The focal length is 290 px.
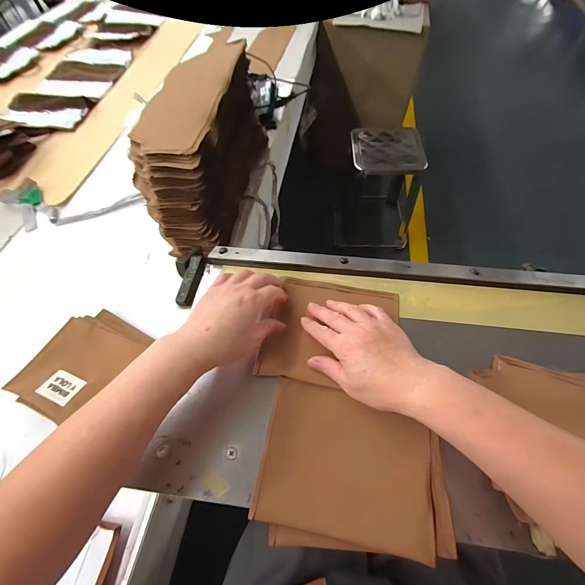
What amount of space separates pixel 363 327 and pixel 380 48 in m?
1.576

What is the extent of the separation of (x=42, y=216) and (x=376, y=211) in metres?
1.440

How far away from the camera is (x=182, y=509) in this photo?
0.484 metres

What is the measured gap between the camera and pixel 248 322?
313 millimetres

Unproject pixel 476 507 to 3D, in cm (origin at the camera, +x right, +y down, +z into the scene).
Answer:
(17.6, 20.6, 27.8)

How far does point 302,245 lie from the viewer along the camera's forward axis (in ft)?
6.719

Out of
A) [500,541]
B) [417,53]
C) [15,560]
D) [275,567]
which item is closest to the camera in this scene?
[15,560]

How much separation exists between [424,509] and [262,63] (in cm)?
120.2

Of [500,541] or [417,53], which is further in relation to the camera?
[417,53]

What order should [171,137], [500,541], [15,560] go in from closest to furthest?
[15,560] → [500,541] → [171,137]

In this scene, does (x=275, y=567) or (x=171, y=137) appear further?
(x=171, y=137)

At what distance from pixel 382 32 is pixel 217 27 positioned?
28.41 inches

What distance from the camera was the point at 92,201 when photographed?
70.3 cm

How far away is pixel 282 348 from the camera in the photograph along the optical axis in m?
0.362

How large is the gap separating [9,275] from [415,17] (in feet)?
5.664

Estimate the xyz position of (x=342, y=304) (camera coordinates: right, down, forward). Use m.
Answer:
(0.062, 0.015, 0.363)

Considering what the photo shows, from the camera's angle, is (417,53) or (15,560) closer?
(15,560)

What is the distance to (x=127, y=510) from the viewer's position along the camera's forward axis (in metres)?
0.381

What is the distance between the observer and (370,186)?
159.5 centimetres

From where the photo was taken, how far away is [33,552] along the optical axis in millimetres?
196

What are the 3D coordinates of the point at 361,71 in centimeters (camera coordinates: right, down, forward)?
(33.7, -108.0, 141.8)

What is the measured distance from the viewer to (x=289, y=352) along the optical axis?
358 millimetres

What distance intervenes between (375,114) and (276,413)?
67.00 inches
